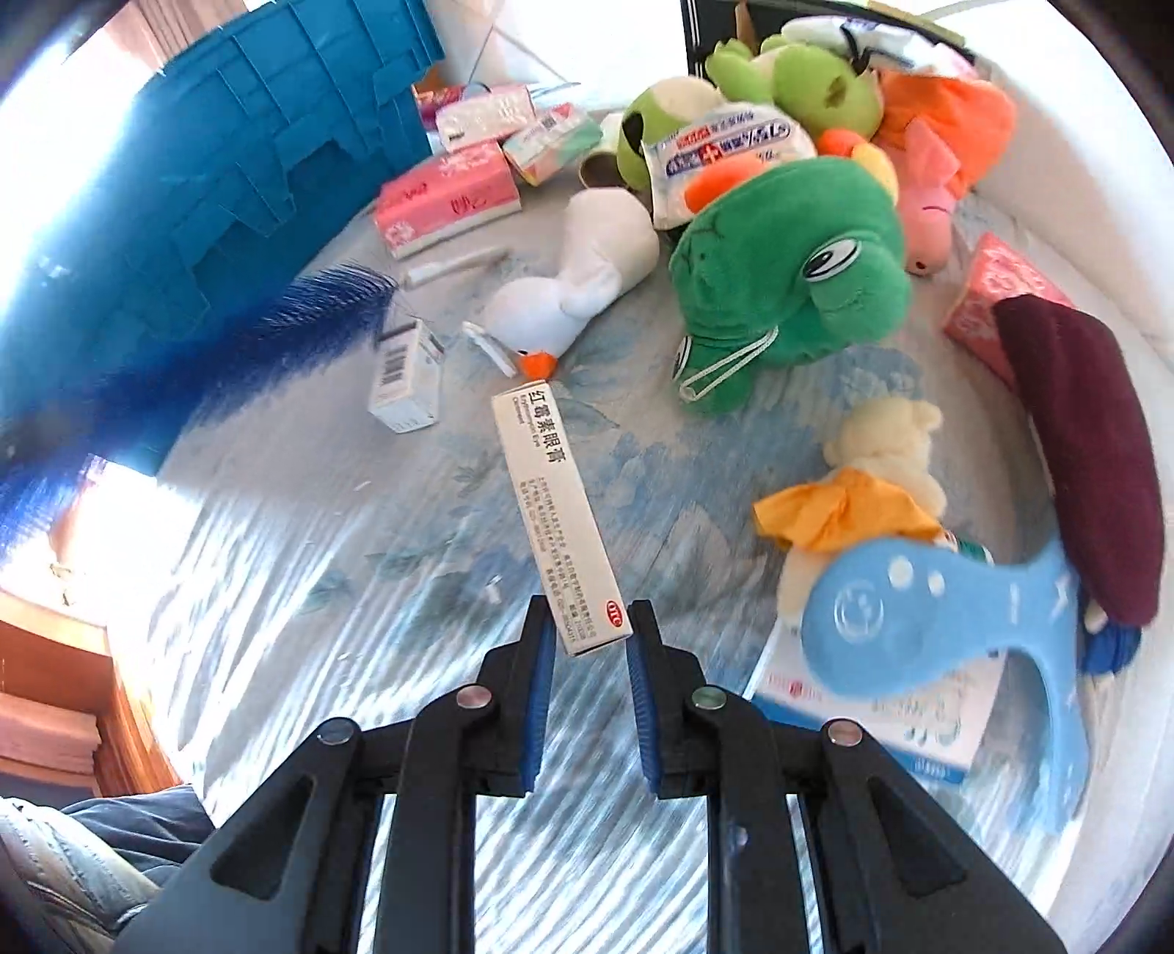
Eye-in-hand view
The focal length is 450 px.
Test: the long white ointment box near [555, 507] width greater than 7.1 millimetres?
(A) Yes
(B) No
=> (A) Yes
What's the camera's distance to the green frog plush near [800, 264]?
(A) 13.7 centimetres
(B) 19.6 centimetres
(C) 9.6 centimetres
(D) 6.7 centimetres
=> (A) 13.7 centimetres
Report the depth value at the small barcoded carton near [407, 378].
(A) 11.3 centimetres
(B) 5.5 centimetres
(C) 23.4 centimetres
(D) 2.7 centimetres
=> (C) 23.4 centimetres
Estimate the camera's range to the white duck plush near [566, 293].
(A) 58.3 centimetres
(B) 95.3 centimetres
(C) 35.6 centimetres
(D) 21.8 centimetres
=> (D) 21.8 centimetres
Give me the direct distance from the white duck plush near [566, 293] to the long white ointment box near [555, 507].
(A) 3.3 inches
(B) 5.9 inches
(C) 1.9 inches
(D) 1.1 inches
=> (B) 5.9 inches
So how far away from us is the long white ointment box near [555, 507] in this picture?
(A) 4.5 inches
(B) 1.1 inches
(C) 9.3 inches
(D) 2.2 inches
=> (A) 4.5 inches
